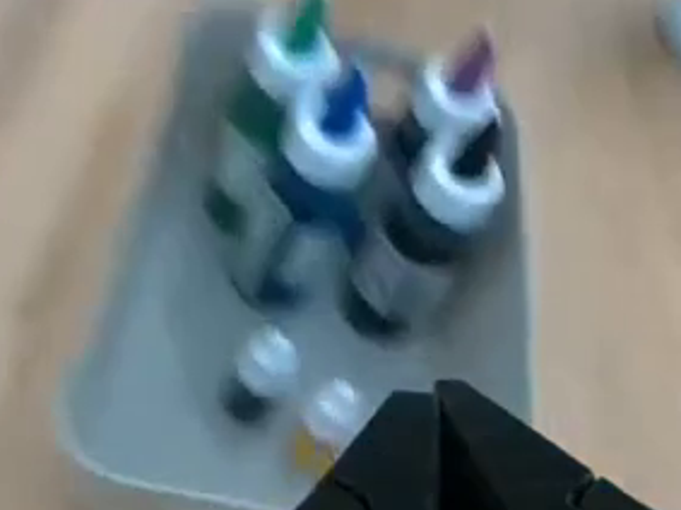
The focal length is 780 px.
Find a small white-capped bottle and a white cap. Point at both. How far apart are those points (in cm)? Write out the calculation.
Small white-capped bottle: at (335, 414), depth ≈ 28.6 cm
White cap: at (265, 359), depth ≈ 27.9 cm
Gap in the image plane ≈ 3.2 cm
Depth gap = 28.6 - 27.9 = 0.7 cm
Distance = √(gap in the image plane² + depth gap²) = √(3.2² + 0.7²) = 3.3 cm
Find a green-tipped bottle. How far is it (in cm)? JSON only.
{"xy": [292, 58], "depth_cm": 26.5}
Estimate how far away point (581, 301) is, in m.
0.384
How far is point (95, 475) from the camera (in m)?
0.242
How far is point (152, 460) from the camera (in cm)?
27.7
